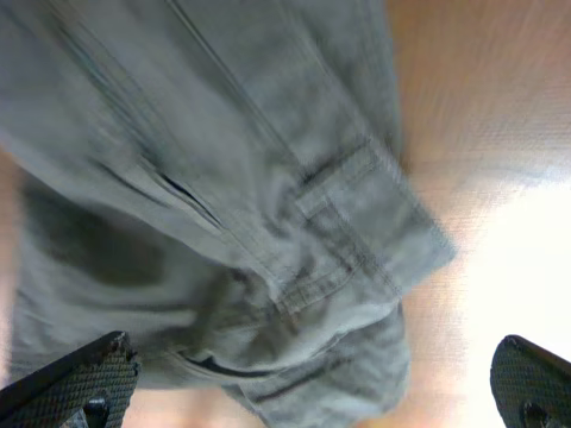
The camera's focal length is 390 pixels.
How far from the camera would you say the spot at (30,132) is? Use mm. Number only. 275
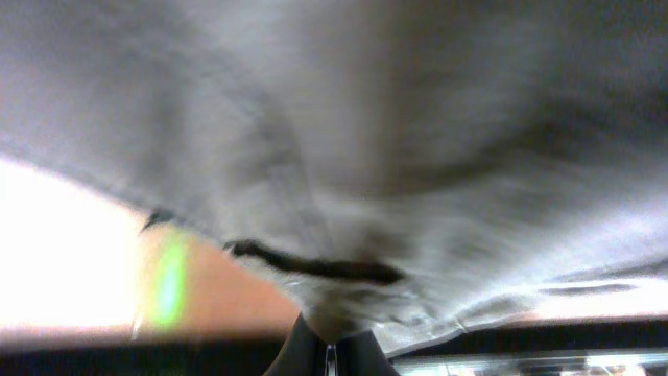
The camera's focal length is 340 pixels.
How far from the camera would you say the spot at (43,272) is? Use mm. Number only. 119
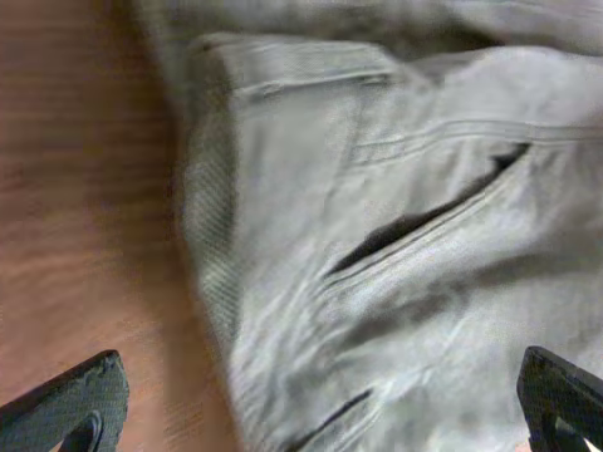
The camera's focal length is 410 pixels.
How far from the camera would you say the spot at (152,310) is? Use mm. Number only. 133
